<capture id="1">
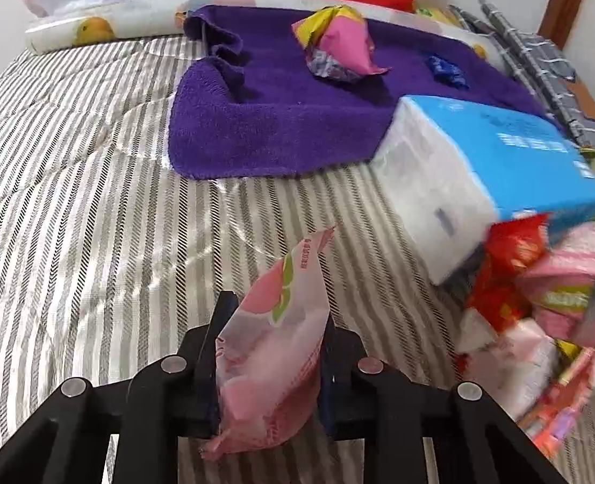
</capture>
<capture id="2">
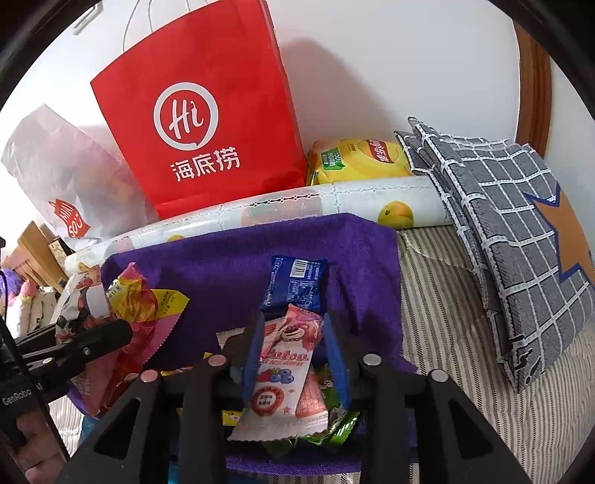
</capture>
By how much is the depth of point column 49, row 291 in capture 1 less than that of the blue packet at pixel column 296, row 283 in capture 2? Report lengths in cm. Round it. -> 8 centimeters
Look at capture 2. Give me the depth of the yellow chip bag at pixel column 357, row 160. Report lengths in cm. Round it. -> 27 centimeters
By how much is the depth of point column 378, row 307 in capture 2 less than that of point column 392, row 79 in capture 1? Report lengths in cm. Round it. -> 13 centimeters
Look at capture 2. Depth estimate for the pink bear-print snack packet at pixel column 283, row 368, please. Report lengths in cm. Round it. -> 10 centimeters
